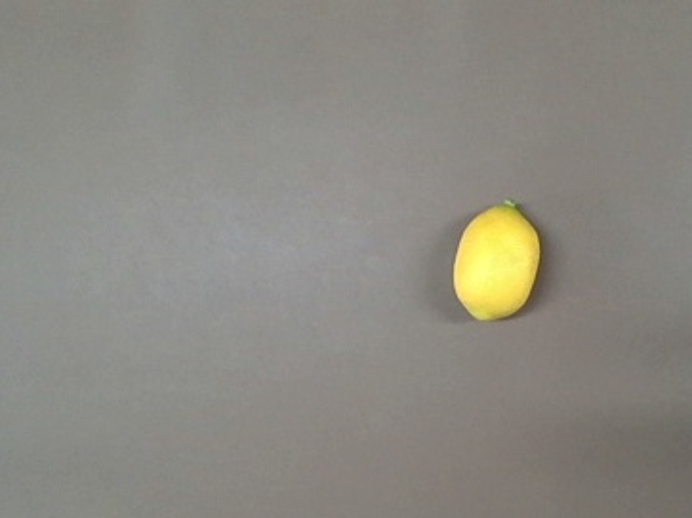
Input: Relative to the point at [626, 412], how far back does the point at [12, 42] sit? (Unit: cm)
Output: Around 11.1 centimeters
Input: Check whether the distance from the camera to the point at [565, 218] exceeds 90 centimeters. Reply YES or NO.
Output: NO
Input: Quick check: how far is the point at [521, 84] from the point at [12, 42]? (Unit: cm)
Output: Around 43.2 centimeters
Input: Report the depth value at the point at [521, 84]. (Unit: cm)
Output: Around 59.1 centimeters
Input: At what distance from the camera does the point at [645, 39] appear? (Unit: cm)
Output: Around 57.4 centimeters
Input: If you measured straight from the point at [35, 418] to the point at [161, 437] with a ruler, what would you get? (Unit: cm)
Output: Around 11.4 centimeters
